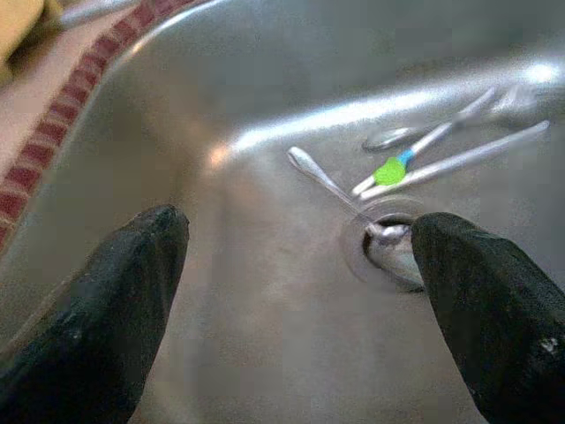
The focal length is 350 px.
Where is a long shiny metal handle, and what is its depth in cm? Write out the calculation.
Location: (489, 150)
Edges: (361, 199), (547, 128)
Size in pixels = √((547 − 361)² + (199 − 128)²) = 199 px
Actual size ≈ 16.1 cm
Distance from the camera = focal length × actual size / size in pixels = 350 × 16.1 / 199 = 28.3 cm
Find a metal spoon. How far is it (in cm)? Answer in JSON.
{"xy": [391, 234], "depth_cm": 28.3}
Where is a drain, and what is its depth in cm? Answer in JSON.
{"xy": [375, 262], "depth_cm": 27.6}
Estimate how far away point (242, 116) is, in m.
0.34
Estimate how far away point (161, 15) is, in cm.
28.8
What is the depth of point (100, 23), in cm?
33.6
